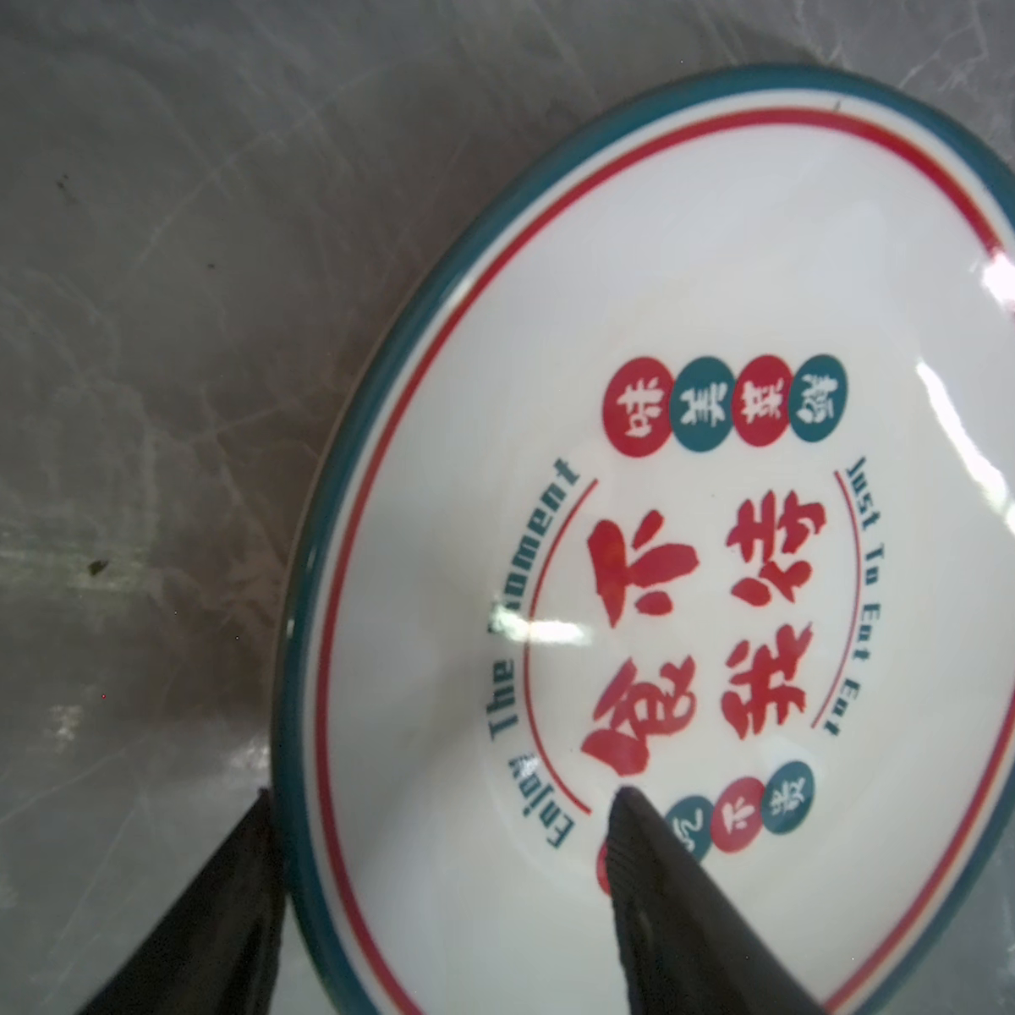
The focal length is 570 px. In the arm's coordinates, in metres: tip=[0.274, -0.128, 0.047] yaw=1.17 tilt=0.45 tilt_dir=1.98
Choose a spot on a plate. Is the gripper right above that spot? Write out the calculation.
Plate: pixel (701, 526)
Spot straight below the gripper: (437, 779)
Gap right in the image ≈ 0.064 m
Gap up in the image ≈ 0.039 m
Image right, in the arm's axes = (cos(yaw), sin(yaw)) = (cos(1.17), sin(1.17)) = (0.390, 0.921)
Image up, in the arm's axes = (-sin(yaw), cos(yaw)) = (-0.921, 0.390)
Move = gap right × image right + gap up × image up = 0.064 × (0.390, 0.921) + 0.039 × (-0.921, 0.390) = (-0.011, 0.074) m
Target = tip + move = (0.274, -0.128) + (-0.011, 0.074) = (0.263, -0.054) m
Length of the move = √((-0.011)² + 0.074²) = 0.075 m
Lined up (within 0.02 m)? 0.075 ≥ 0.02, so no
